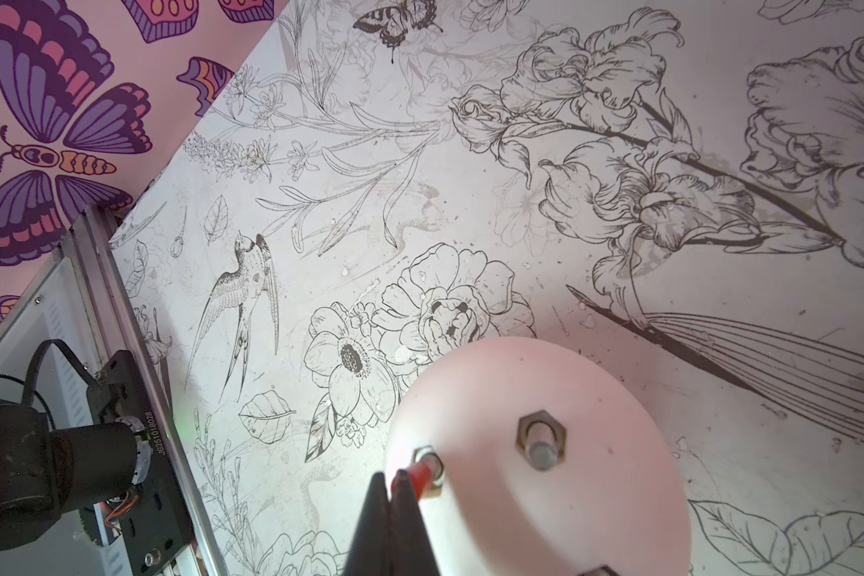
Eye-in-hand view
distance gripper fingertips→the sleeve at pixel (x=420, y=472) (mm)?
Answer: 21 mm
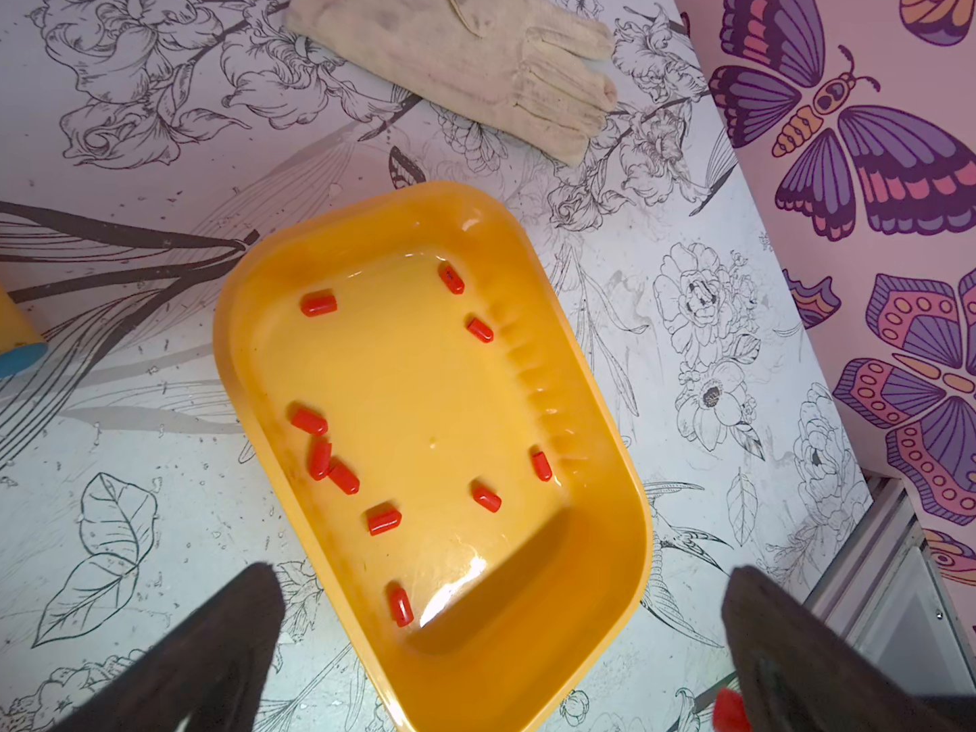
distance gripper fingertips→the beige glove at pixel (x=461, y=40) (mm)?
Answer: 352 mm
